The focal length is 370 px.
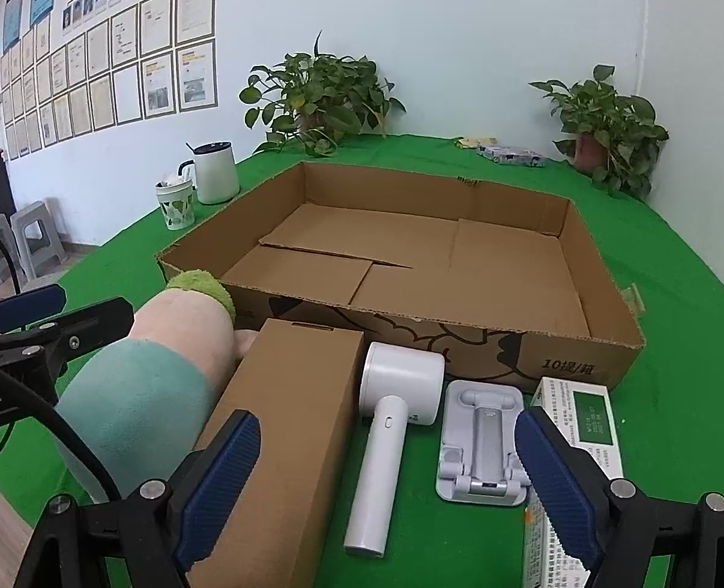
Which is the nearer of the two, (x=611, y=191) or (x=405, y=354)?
(x=405, y=354)

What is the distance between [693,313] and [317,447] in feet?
1.893

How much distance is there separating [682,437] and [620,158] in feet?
3.199

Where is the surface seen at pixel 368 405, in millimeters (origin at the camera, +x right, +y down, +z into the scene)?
(4, 82, 266)

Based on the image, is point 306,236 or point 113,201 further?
point 113,201

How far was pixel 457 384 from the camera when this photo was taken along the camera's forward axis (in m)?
0.281

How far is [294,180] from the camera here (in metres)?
0.607

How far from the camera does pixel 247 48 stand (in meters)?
1.287

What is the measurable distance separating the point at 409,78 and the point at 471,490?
54.87 inches

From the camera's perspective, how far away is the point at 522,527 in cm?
20.0

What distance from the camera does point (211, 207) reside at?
2.303 ft

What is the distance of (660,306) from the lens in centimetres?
41.5

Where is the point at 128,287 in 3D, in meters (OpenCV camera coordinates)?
(-0.333, -0.013, 0.451)

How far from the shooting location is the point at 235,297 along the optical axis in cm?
32.1

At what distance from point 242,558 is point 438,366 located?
19.0 cm

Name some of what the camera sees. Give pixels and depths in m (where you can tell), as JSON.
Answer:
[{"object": "white-and-green carton", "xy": [585, 434], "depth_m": 0.220}, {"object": "white phone stand", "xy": [482, 434], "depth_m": 0.240}, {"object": "long brown box", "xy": [290, 434], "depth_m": 0.216}, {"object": "plush doll", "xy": [146, 398]}, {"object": "large open cardboard tray", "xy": [567, 362], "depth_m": 0.268}]

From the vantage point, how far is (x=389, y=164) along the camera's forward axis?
928mm

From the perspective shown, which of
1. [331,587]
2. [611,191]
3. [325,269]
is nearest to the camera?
[331,587]
